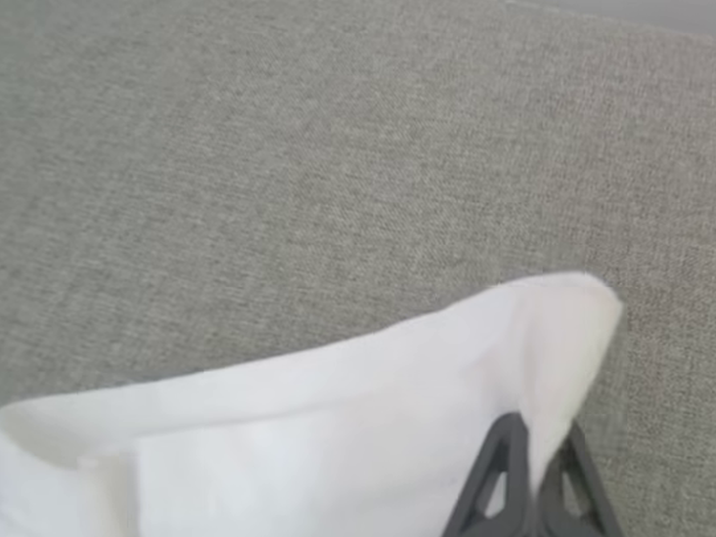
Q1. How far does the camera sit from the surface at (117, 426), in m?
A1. around 0.167 meters

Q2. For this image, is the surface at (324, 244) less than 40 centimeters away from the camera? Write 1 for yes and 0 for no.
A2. 1

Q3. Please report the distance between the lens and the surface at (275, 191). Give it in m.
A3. around 0.194 meters

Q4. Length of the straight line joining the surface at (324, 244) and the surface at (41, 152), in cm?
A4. around 8.9 centimeters

